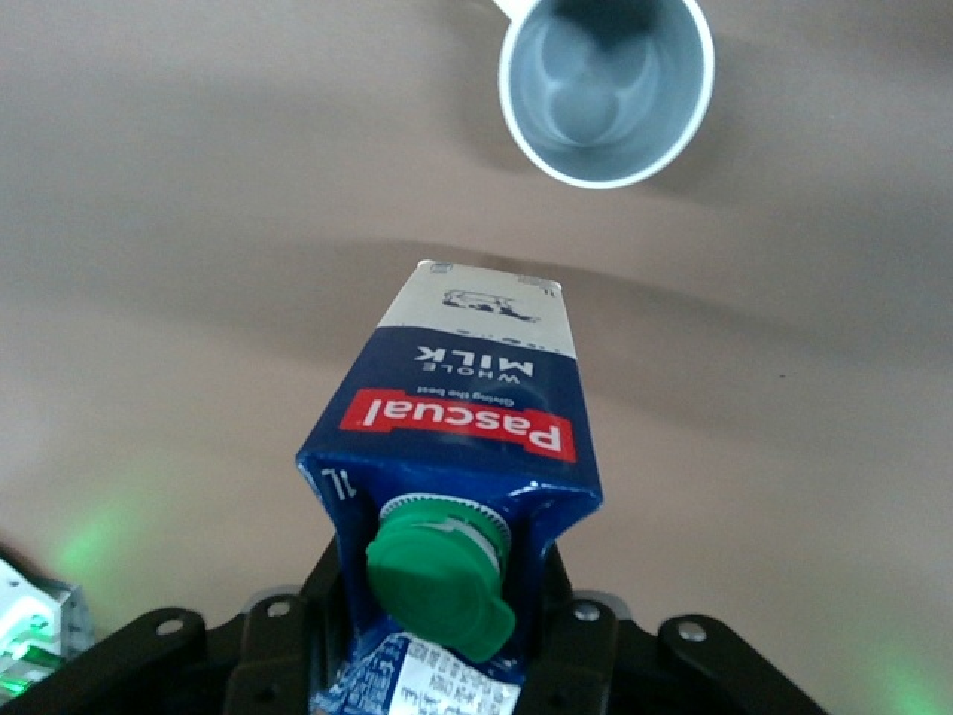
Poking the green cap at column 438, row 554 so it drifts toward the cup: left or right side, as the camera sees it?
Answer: Left.
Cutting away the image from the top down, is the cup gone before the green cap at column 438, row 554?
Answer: Yes.
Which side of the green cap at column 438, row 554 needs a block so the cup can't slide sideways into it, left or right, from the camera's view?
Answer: Right.
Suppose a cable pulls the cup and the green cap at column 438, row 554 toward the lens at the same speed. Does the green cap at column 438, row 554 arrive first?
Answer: Yes.
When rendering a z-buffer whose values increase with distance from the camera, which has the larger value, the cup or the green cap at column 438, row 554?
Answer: The cup.
